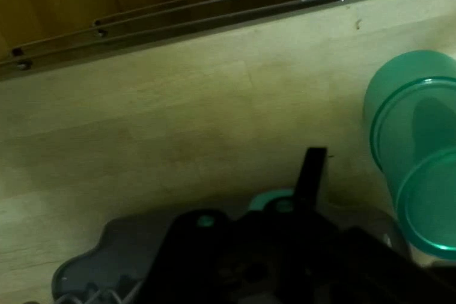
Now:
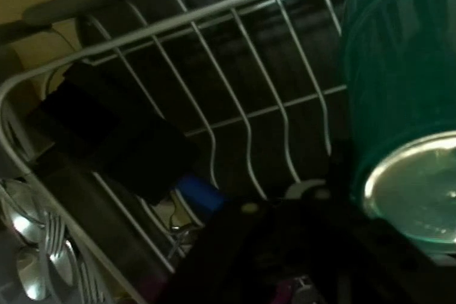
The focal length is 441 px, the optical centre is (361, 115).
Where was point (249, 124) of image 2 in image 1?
out of view
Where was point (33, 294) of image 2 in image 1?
out of view
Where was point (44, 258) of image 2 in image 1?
out of view
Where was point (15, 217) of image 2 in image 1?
out of view
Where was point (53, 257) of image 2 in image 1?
out of view
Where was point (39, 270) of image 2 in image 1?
out of view
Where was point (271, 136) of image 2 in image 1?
out of view
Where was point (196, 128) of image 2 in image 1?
out of view
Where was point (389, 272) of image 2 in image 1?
on the gripper
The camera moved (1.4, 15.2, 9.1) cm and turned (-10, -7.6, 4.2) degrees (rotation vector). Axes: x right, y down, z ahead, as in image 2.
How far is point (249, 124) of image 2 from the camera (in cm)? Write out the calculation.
In image 1: out of view, so can't triangulate
Depth by eye ≈ 33.6 cm
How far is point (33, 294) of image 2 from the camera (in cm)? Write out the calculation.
In image 1: out of view, so can't triangulate
Depth by eye ≈ 48.1 cm
